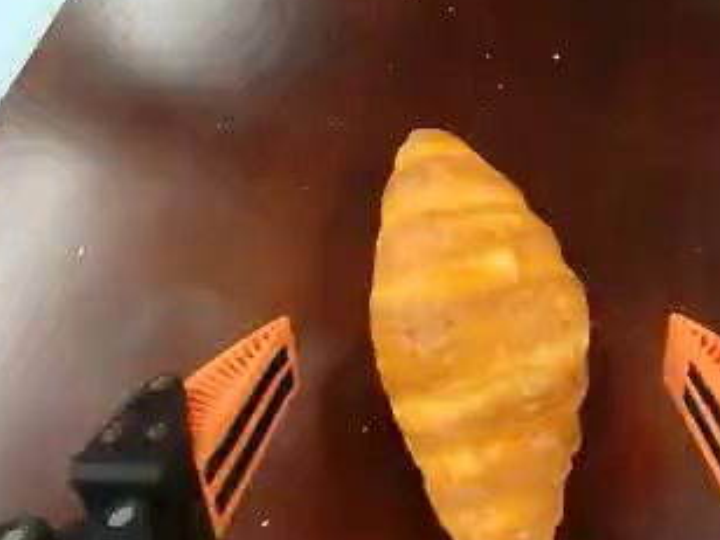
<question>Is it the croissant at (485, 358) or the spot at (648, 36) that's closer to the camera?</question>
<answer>the croissant at (485, 358)</answer>
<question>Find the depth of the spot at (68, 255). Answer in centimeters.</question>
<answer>23.0 cm</answer>
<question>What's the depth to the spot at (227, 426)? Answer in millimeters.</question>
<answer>150 mm</answer>
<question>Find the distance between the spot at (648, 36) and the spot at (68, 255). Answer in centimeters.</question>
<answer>24.1 cm</answer>
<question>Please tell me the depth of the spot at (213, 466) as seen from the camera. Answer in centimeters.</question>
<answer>14.4 cm</answer>
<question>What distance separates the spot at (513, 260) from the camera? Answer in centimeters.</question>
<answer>15.7 cm</answer>
